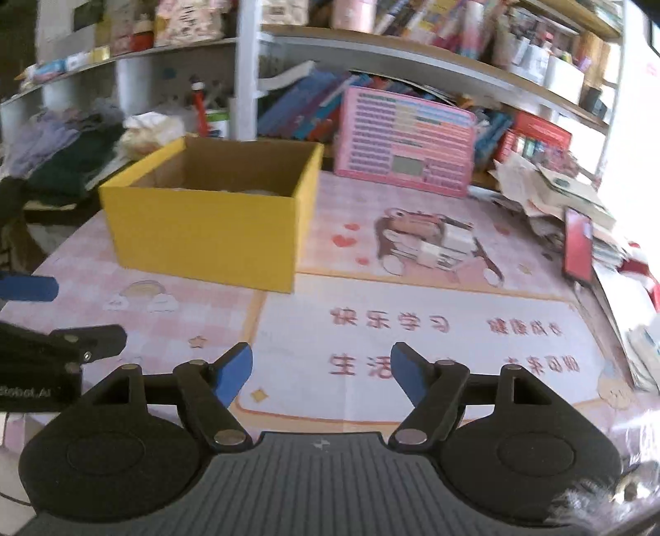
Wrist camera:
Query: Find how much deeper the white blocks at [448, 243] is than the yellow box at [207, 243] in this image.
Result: 14.6 cm.
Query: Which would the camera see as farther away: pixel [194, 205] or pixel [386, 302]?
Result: Pixel [386, 302].
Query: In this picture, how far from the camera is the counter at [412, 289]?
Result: 37.7 cm.
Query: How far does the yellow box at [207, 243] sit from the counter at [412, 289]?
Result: 25.0 cm.
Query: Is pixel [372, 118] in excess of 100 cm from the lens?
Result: No.
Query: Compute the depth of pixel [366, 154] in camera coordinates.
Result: 63.5 cm.
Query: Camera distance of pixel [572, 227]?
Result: 44.4 cm.
